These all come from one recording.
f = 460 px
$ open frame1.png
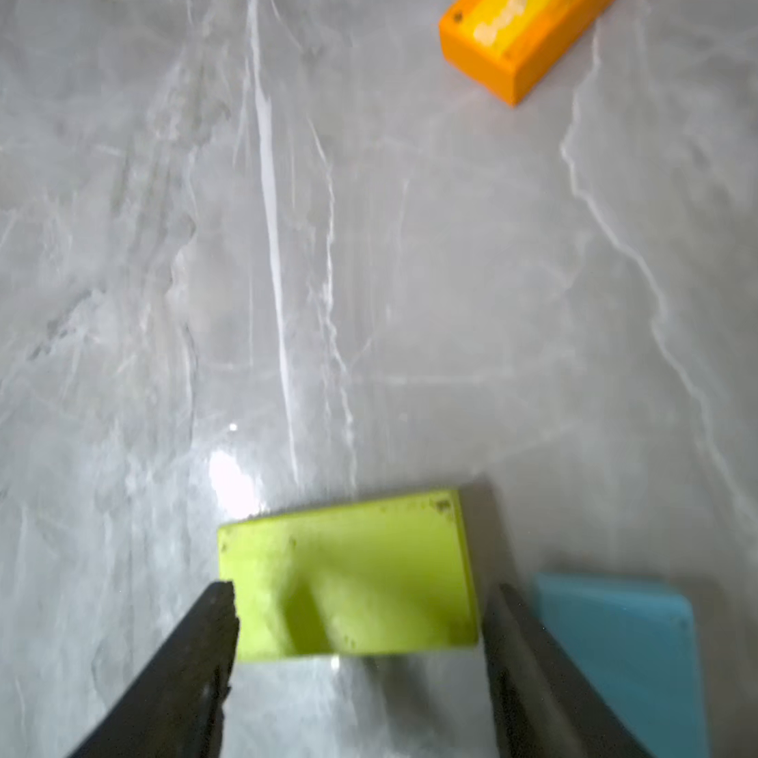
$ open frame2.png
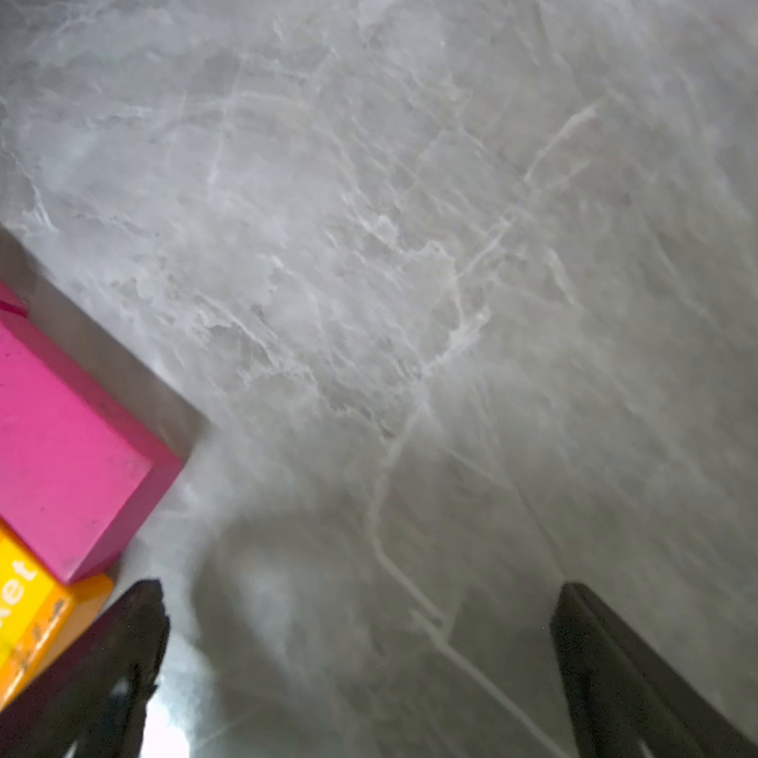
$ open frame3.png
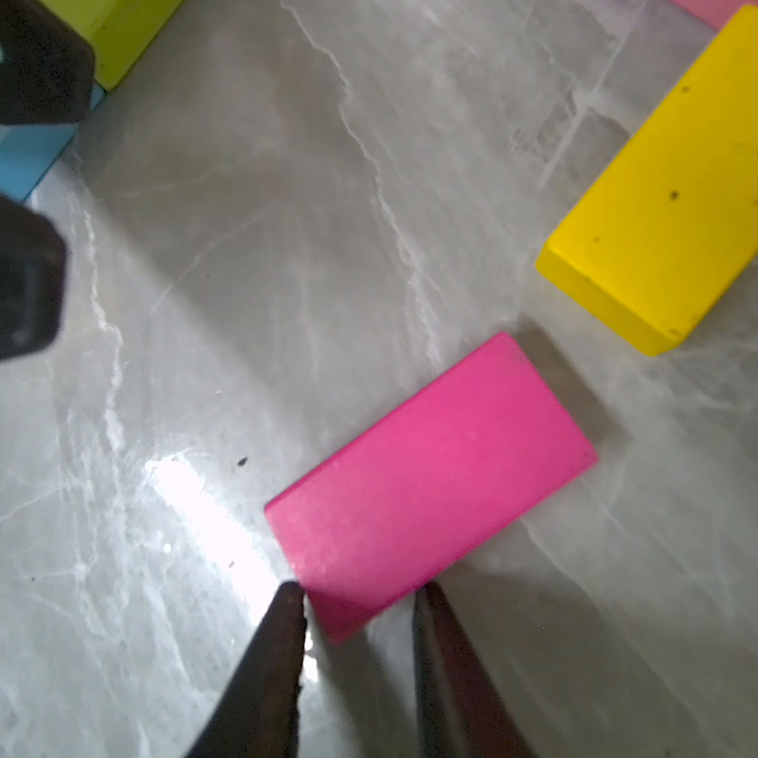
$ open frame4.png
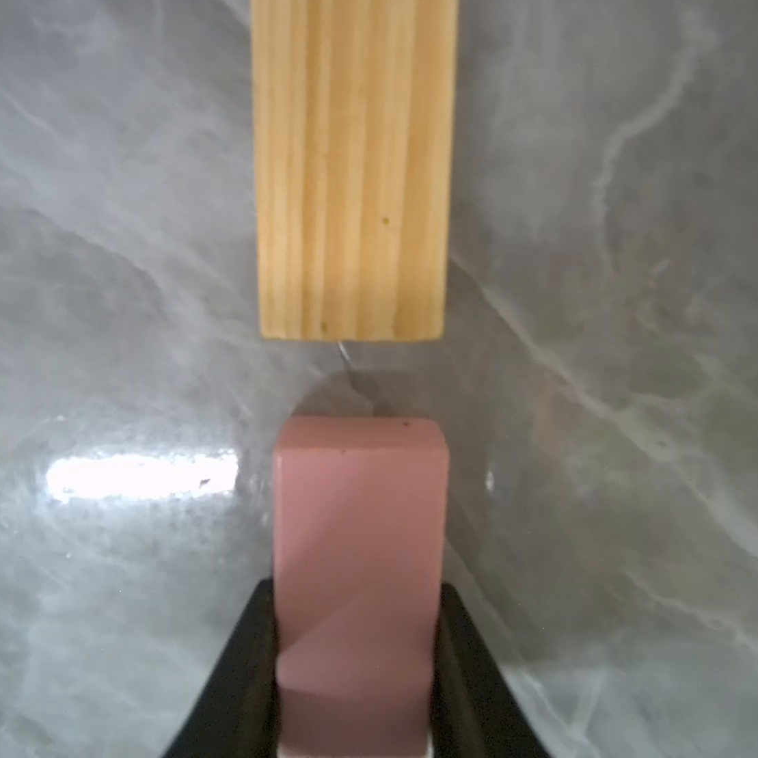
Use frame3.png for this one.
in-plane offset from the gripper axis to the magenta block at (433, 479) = 1 centimeter right and 3 centimeters up
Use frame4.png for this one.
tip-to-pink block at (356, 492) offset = 0 centimeters left, 3 centimeters up and 0 centimeters back
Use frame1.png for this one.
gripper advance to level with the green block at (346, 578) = 1 centimeter
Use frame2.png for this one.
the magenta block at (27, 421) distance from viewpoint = 10 centimeters
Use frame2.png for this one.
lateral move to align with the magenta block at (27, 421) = 8 centimeters left
